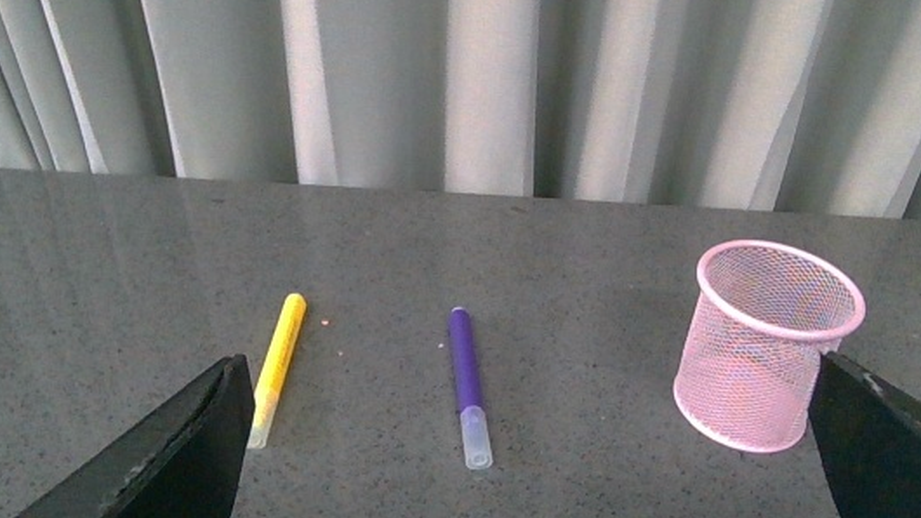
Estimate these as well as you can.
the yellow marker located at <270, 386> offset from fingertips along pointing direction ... 246 millimeters
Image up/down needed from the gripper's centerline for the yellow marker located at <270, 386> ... down
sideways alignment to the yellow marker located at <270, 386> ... 125 millimeters to the left
